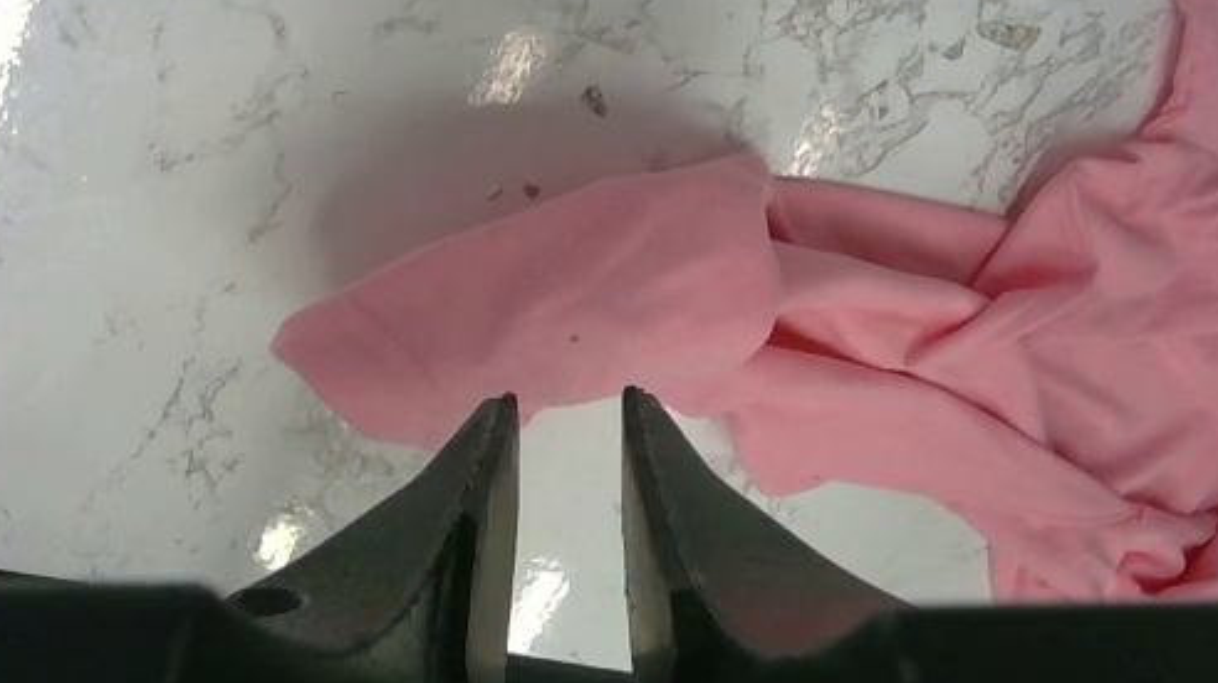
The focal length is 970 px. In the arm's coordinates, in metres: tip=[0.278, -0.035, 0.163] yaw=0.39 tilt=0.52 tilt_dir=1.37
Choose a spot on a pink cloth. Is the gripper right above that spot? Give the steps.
Pink cloth: pixel (1102, 372)
Where the gripper would land: (410, 137)
Gap right in the picture ≈ 0.289 m
Gap up in the picture ≈ -0.132 m
Picture right, in the arm's axes = (cos(yaw), sin(yaw)) = (cos(0.39), sin(0.39)) = (0.925, 0.380)
Picture up, in the arm's axes = (-sin(yaw), cos(yaw)) = (-0.380, 0.925)
Move = gap right * picture right + gap up * picture up = 0.289 * (0.925, 0.380) + (-0.132) * (-0.380, 0.925) = (0.317, -0.012) m
Goal = tip + move = (0.278, -0.035) + (0.317, -0.012) = (0.595, -0.047) m
Distance to move = sqrt(0.317^2 + (-0.012)^2) = 0.317 m
Lined up (within 0.02 m)? 0.317 >= 0.02, so no
